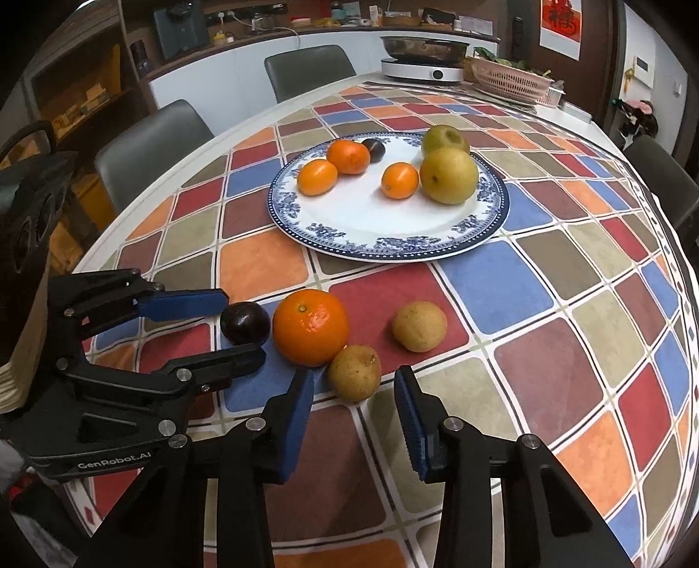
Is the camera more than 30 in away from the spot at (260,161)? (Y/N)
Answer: N
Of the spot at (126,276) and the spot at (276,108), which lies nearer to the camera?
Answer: spot at (126,276)
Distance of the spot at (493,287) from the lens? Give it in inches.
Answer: 6.3
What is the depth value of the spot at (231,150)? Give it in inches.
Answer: 13.2
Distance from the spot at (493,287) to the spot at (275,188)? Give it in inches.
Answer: 7.9
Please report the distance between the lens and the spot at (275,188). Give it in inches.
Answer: 8.9
